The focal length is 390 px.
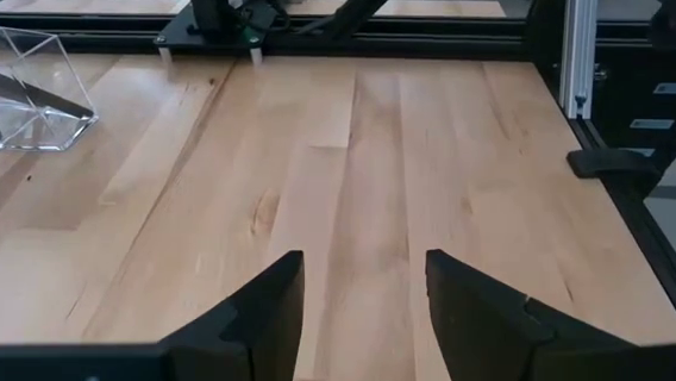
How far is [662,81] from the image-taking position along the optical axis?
0.423 metres

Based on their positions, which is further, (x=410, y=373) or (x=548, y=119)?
(x=548, y=119)

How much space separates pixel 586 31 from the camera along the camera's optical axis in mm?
358

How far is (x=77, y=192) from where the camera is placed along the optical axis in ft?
0.966

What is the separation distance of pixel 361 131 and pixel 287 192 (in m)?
0.096

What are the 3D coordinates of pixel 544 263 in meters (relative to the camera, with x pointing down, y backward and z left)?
(0.047, -0.244, -0.131)

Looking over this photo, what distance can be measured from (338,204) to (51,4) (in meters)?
0.577

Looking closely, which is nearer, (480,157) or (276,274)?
(276,274)

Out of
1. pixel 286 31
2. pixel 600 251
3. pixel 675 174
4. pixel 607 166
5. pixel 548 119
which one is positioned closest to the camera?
pixel 600 251

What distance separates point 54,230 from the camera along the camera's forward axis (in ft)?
0.875

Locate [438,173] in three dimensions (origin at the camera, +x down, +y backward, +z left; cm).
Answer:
(-1.3, -30.5, -7.9)

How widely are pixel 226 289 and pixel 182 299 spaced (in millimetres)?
26

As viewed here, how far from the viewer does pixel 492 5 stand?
1.810 ft

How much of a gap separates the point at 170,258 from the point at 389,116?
0.741 ft

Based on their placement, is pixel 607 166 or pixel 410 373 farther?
pixel 607 166

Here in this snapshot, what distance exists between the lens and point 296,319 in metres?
0.091

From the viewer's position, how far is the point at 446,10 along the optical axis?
52.3cm

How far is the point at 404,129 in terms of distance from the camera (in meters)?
0.347

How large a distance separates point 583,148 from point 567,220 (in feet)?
0.309

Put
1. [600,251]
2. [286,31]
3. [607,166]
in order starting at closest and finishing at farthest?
[600,251] < [607,166] < [286,31]

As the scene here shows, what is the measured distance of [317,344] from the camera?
207 mm

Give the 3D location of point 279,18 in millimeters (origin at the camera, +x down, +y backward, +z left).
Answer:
(-205, -465, 71)
